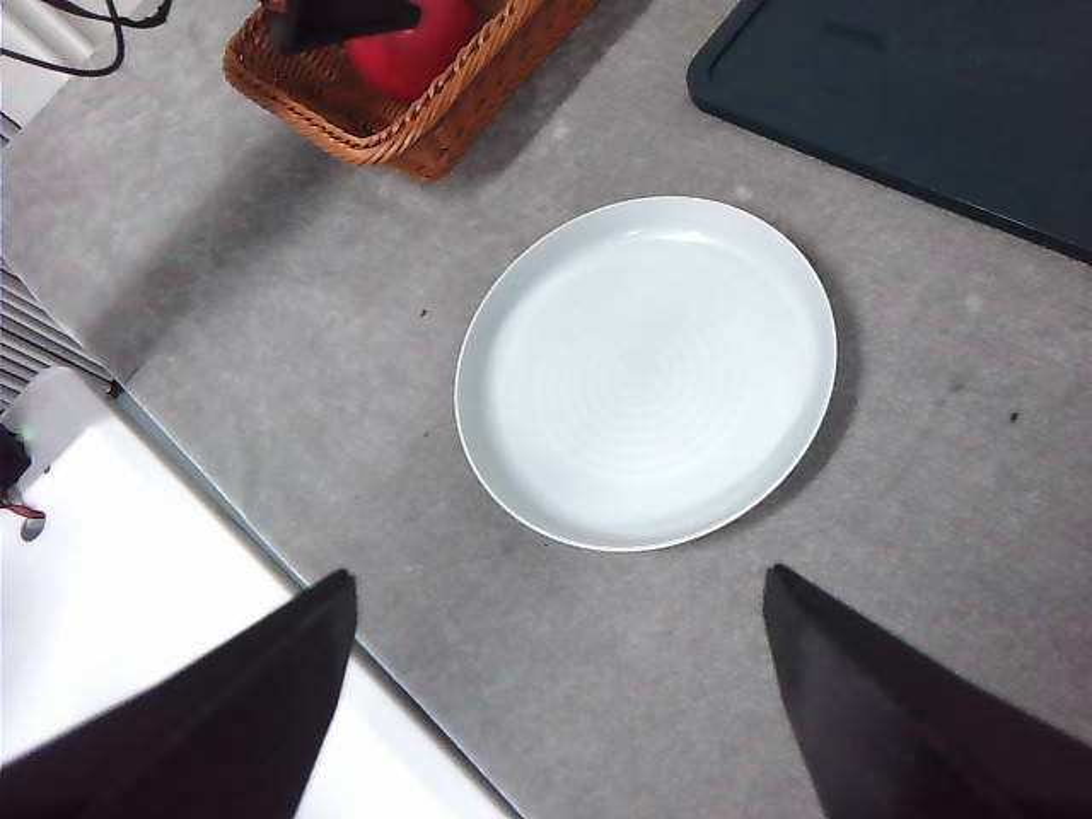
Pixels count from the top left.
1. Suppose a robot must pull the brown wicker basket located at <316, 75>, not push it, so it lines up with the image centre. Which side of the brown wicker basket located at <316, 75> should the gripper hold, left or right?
right
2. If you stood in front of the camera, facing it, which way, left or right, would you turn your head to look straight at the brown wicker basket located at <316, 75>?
right
